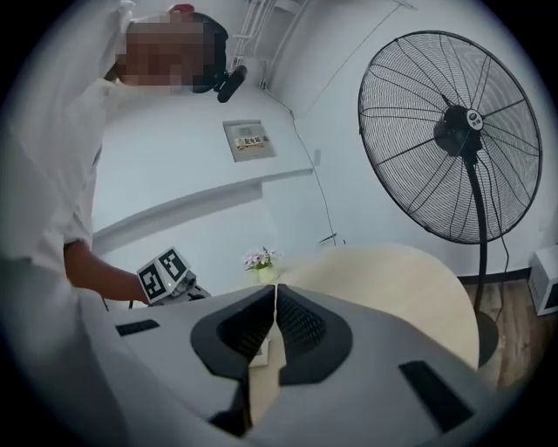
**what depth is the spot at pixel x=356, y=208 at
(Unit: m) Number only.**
1.221

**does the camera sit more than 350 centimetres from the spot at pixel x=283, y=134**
no

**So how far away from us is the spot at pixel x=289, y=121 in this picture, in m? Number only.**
1.508

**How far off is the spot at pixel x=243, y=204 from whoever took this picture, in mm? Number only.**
1238

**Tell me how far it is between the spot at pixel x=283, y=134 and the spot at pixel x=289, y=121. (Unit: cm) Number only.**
31.2

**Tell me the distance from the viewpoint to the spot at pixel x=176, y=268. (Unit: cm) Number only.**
20.9

